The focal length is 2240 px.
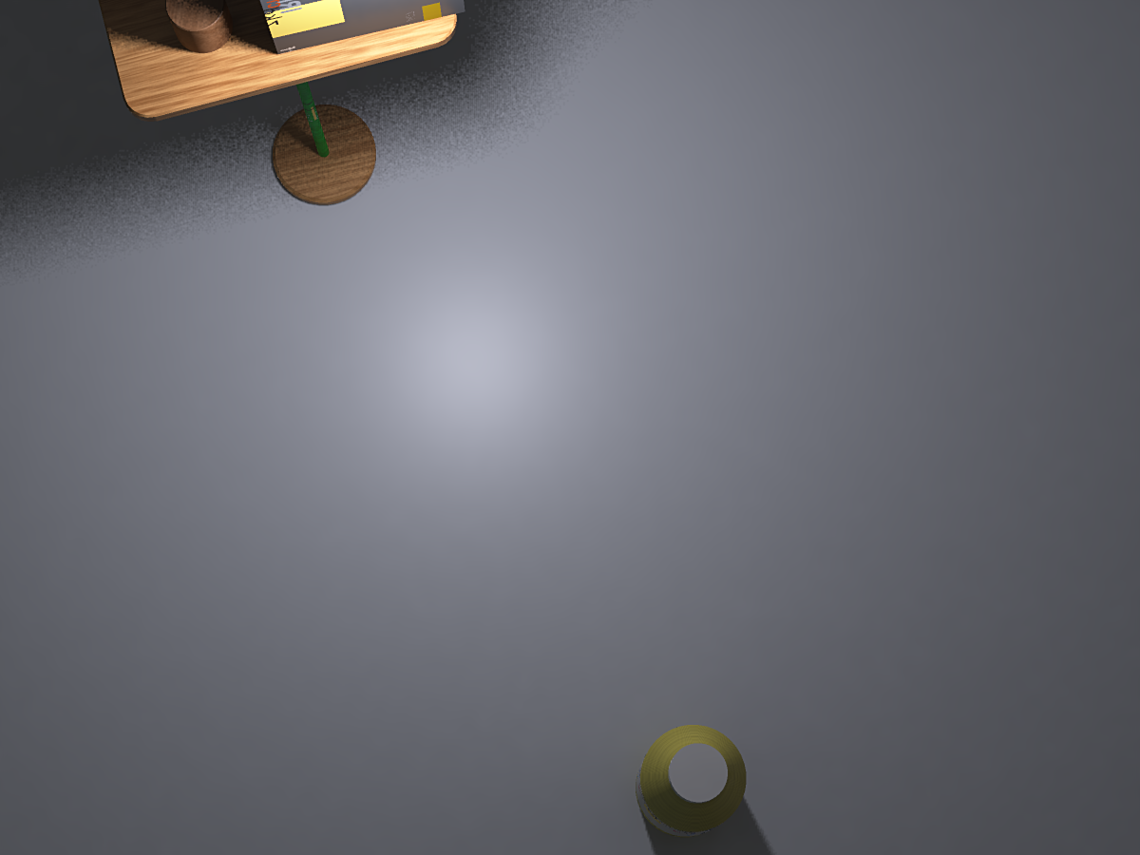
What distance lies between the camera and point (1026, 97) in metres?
1.379

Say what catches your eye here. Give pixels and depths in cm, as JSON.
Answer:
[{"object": "cylinder", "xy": [200, 23], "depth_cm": 109.8}]

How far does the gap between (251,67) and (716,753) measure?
421 mm

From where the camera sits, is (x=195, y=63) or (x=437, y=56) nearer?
(x=195, y=63)

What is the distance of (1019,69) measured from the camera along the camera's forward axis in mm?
1383

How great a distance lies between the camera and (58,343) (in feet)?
4.412

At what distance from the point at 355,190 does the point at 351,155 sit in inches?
0.87

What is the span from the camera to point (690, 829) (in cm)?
118.6

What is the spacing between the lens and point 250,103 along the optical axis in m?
1.377

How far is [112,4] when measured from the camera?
1.132 meters

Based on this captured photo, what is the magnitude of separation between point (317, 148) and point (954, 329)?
397 mm

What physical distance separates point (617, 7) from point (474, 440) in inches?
11.33

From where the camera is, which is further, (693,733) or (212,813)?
(212,813)

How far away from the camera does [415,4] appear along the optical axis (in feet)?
3.631

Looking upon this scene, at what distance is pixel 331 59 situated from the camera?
1.126 metres

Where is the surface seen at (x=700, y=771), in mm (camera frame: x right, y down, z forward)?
(67, 177, 1150)

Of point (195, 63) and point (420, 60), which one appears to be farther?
point (420, 60)

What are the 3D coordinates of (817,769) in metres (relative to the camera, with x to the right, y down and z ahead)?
(0.143, 0.197, 1.292)
